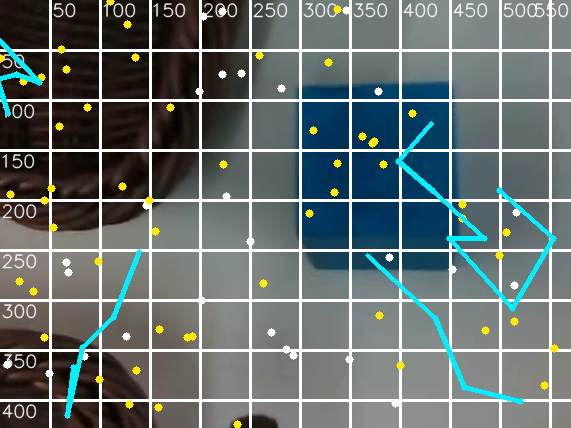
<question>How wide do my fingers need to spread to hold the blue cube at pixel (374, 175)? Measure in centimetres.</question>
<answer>Roughly 4.9 centimetres.</answer>
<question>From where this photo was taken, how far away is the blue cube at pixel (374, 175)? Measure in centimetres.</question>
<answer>Roughly 25.0 centimetres.</answer>
